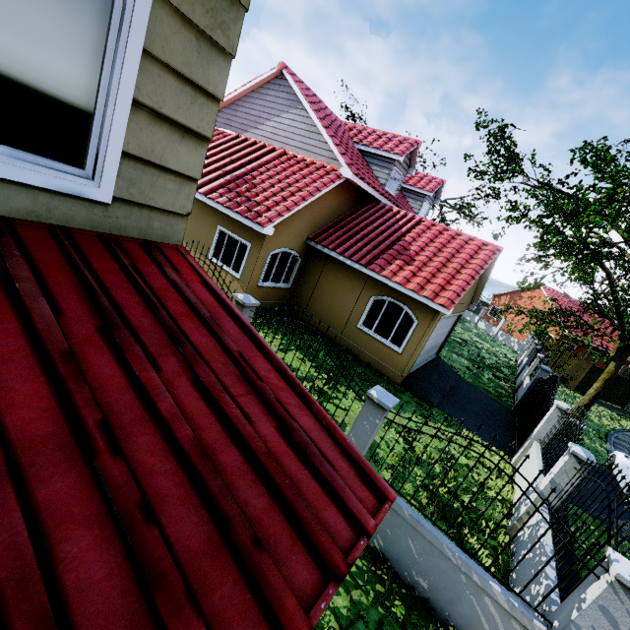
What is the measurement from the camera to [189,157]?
202 cm

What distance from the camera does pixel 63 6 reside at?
136cm

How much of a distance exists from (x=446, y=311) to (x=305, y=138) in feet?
31.3

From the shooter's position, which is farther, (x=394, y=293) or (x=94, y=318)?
(x=394, y=293)

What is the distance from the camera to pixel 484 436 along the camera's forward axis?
10.8 m

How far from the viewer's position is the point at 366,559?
16.3ft

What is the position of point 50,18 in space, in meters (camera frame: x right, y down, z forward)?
(-1.13, -1.27, 1.35)

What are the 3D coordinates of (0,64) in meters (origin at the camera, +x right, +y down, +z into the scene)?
(-1.30, -1.04, 1.31)

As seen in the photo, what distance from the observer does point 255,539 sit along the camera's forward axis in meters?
0.97

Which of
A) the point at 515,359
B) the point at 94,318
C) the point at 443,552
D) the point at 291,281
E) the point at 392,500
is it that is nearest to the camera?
the point at 94,318

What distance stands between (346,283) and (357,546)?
11.9m

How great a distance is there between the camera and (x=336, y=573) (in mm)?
1023

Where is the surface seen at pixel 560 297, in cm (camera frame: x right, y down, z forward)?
(2583, -181, 3312)

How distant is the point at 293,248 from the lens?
41.9 feet

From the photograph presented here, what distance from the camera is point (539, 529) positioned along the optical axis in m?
5.88

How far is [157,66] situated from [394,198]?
16471mm

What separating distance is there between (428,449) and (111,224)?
882 centimetres

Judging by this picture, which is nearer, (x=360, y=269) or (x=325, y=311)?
(x=360, y=269)

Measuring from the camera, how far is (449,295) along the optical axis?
10.5 m

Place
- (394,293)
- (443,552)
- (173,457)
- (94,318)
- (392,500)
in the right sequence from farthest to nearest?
(394,293)
(443,552)
(392,500)
(94,318)
(173,457)

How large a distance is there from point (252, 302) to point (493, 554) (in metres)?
6.85

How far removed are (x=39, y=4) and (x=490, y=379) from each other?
2106cm
